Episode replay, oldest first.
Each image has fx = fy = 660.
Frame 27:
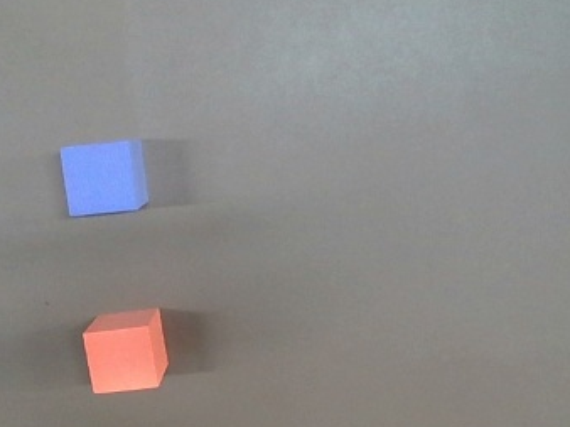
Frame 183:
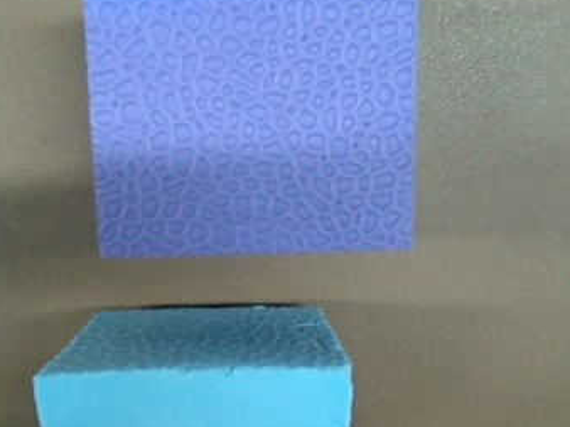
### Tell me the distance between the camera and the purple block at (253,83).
110 mm

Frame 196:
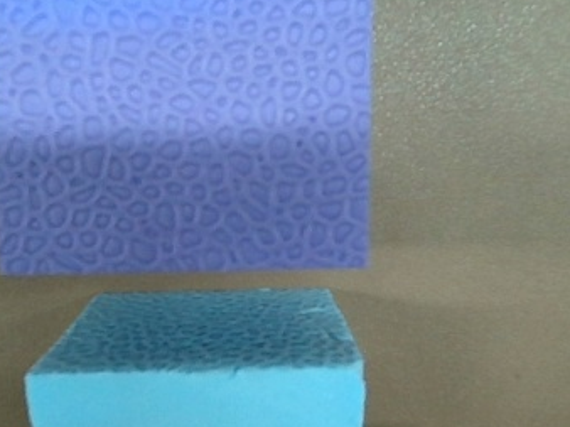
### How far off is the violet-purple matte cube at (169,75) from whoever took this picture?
91 mm

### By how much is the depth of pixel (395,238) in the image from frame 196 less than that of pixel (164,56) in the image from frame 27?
442 mm

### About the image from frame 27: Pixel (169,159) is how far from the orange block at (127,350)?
181 mm

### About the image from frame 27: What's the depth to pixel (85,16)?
594 mm

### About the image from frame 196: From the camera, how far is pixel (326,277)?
159 mm

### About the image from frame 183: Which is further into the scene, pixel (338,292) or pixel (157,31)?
pixel (338,292)

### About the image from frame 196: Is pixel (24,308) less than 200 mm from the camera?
yes

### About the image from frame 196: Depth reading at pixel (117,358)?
117 mm

